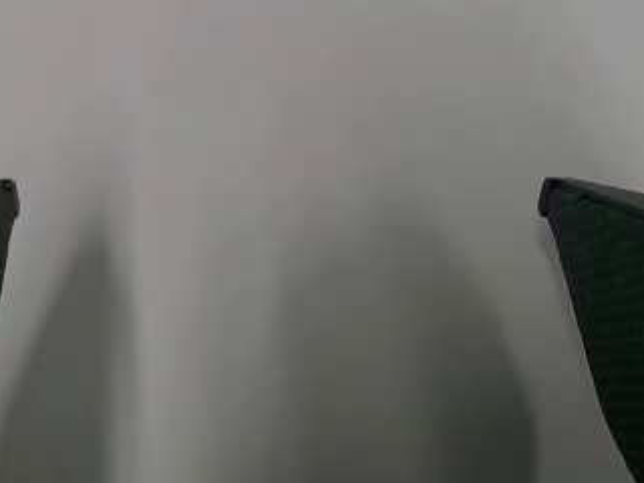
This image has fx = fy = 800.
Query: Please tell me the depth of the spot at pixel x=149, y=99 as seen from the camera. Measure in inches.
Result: Close to 5.4 in.
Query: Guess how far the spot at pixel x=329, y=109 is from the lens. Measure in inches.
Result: Estimated at 5.3 in.
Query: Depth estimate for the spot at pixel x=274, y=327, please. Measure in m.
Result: Estimated at 0.114 m.
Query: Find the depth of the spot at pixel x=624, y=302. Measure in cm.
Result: Around 8.8 cm.
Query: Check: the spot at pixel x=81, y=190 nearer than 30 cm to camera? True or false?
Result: true
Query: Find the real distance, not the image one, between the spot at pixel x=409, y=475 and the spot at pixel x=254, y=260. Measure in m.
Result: Around 0.037 m.
